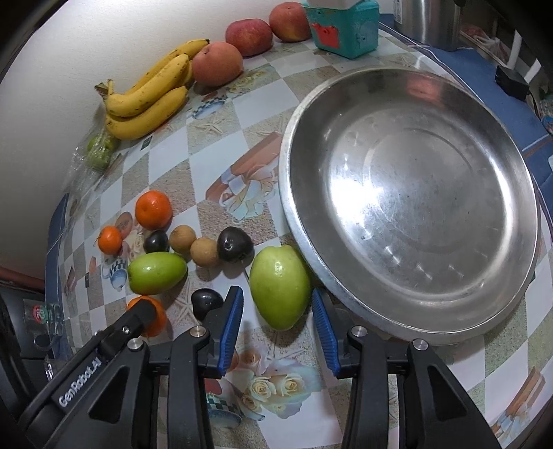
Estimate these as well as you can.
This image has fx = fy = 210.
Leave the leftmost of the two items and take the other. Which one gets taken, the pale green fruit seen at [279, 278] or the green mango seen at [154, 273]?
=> The pale green fruit.
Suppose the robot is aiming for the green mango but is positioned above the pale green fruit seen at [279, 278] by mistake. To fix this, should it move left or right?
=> Left.
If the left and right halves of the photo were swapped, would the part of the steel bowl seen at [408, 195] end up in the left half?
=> Yes.
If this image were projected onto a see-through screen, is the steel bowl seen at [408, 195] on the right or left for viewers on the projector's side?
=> Right.
